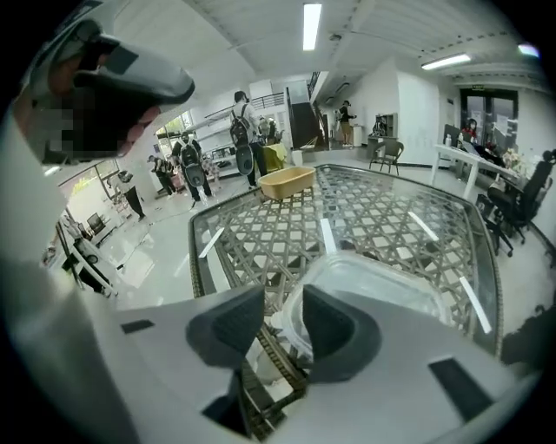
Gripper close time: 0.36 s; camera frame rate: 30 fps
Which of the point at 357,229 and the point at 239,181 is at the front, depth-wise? The point at 357,229 is nearer.
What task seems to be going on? The gripper seems to be reaching for or handling a clear plastic container on the table.
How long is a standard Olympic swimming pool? 50 metres
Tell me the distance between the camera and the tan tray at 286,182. It's 1.0 ft away.
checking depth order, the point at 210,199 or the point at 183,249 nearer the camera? Looks like the point at 183,249.
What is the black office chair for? Sitting on
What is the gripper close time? The gripper close time is 0.36 s.
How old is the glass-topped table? I can't tell the table's age from the photo.
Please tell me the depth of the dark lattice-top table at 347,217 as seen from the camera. About 0.8 ft from the camera.
